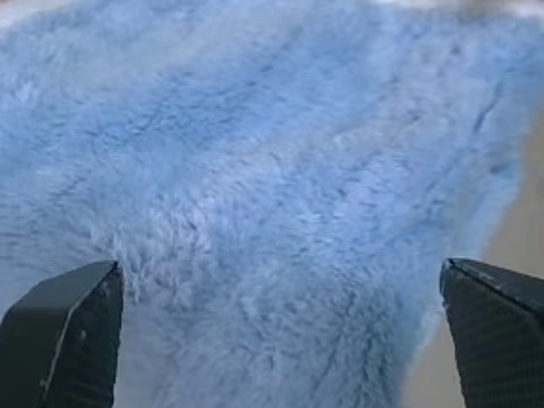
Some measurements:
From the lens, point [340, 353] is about 112 mm away.
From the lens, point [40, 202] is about 130 mm away.
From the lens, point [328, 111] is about 141 mm away.
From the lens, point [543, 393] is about 75 mm away.
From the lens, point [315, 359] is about 111 mm away.
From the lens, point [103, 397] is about 86 mm away.
